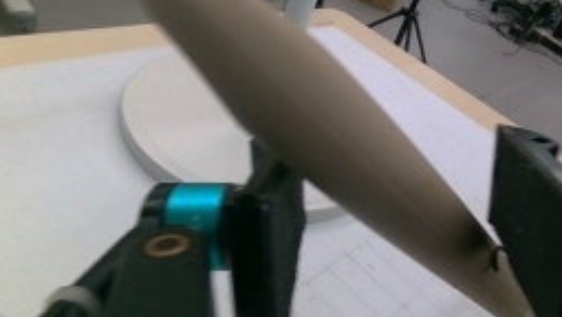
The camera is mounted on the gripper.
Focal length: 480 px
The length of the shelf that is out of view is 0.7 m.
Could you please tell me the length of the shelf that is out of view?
The shelf is 0.7 m long.
Camera distance of the point at 327,122?
Roughly 0.08 meters
Estimate depth: the point at 25,3.
Roughly 1.55 meters
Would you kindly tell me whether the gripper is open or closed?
The gripper is open, with its jaws apart.
Quick one: depth of the point at 221,115?
Roughly 0.37 meters
What's the distance from my viewpoint to the point at 188,93?
Roughly 0.39 meters
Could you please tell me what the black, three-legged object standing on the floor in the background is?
It appears to be a tripod.
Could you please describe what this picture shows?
A close-up view shows black gripper jaws around a long, blurry brownish-grey object above a white-covered table with a round, pale disc on it, with a tripod and cables on the floor behind.
